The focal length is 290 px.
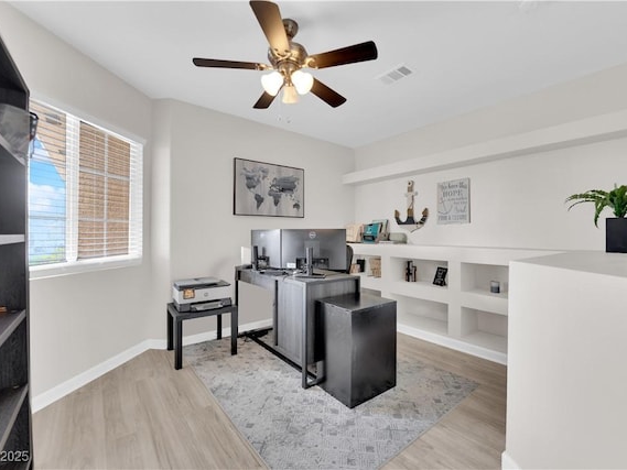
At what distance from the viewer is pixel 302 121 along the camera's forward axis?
12.2ft

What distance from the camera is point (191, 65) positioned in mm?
2509

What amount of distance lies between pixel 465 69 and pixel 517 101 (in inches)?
36.4

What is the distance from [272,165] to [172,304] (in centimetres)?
207

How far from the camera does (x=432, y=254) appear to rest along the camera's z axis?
3346 mm

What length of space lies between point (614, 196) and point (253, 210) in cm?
342

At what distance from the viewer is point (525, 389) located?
132 cm

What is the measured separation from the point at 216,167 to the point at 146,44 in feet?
4.52

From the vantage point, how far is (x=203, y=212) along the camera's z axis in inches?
133

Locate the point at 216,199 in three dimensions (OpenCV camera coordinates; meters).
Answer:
(-1.15, -0.42, 3.46)

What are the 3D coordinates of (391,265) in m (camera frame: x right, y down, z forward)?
(1.05, 0.41, 3.81)

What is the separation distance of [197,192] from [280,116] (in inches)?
53.7

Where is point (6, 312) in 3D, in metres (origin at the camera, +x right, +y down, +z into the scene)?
(-1.40, 0.35, 1.34)

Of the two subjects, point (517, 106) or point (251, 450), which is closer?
point (251, 450)

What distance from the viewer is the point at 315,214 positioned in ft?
14.4

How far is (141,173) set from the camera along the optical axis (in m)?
3.08

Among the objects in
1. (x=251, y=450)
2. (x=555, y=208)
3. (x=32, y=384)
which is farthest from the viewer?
(x=555, y=208)

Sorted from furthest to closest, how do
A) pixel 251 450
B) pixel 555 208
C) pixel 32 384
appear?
1. pixel 555 208
2. pixel 32 384
3. pixel 251 450

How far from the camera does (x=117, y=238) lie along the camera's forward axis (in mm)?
2894

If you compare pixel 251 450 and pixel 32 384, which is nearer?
pixel 251 450

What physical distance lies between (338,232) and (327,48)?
1.51 metres

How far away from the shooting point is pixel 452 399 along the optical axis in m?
2.19

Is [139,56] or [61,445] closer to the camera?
[61,445]
